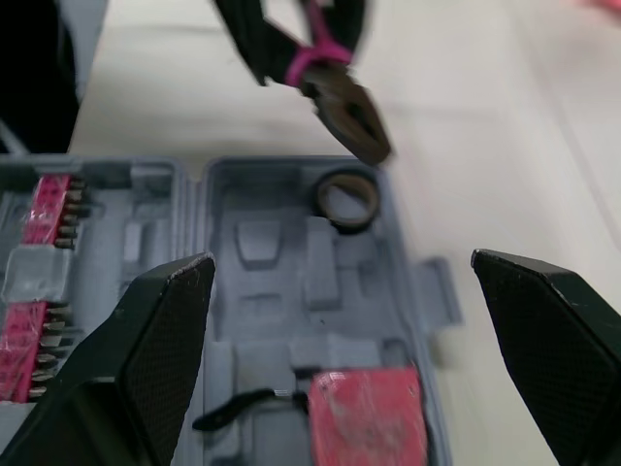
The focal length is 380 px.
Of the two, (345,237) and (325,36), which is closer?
(325,36)

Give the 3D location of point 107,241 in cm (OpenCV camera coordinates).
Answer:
(-11.9, 0.4, 21.8)

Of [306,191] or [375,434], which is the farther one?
[306,191]

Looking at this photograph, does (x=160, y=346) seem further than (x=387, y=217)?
No

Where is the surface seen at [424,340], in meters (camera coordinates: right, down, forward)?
(0.060, 0.057, 0.204)

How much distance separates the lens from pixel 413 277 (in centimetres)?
21.9

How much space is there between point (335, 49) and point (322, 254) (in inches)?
4.35

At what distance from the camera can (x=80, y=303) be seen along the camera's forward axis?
20.0 cm

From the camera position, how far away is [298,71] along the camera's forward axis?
0.171m

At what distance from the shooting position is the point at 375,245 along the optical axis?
0.237 metres

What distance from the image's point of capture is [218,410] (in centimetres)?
17.6

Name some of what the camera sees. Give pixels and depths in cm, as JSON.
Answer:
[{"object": "tape roll", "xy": [349, 198], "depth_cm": 24.8}, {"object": "red tape measure", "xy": [363, 427], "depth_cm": 18.0}]

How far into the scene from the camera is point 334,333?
8.15 inches

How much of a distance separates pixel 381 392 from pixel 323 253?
0.082m

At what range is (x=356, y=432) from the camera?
0.179m

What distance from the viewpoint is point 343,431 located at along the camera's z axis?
0.178 metres
